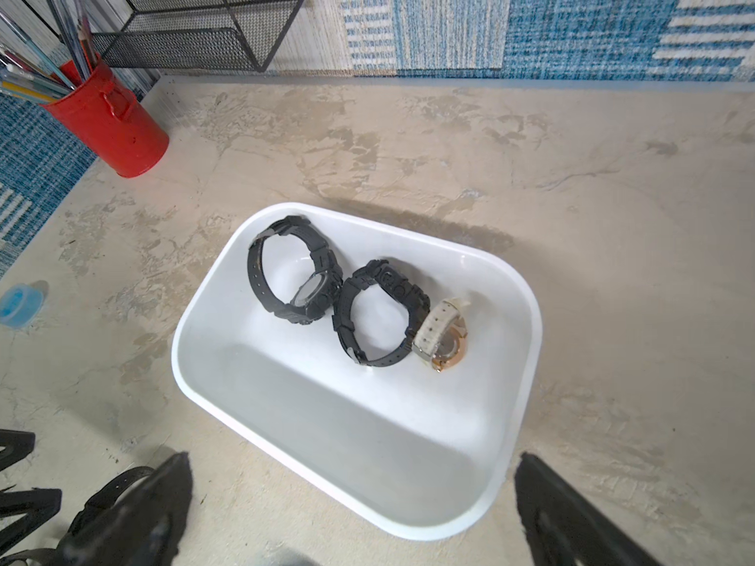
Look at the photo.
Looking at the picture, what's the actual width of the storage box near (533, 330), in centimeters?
Somewhere near 16.9 cm.
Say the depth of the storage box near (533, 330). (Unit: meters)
Depth: 0.191 m.
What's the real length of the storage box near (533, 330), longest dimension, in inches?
close to 10.0 in
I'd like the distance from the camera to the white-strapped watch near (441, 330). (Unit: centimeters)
About 21.5 cm from the camera.
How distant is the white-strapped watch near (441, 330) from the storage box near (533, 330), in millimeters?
Somewhere around 53 mm.
